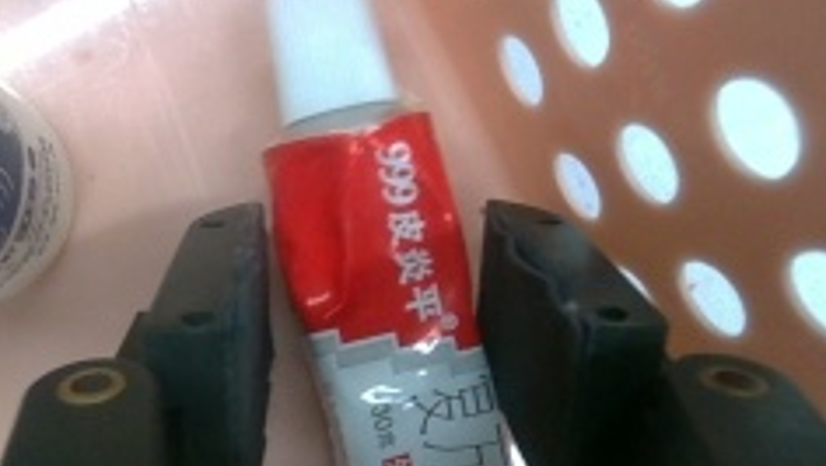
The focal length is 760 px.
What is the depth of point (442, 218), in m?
0.087
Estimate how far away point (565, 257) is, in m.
0.080
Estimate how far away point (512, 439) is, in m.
0.092
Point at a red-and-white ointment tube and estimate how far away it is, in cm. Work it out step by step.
Pixel: (369, 240)
Edge pixels: (321, 385), (478, 346)
Apparent span = sqrt((478 - 321)^2 + (385 - 346)^2) = 162 px
Real span: about 1.9 cm
Depth = focal length * real span / apparent span = 760 * 1.9 / 162 = 8.9 cm
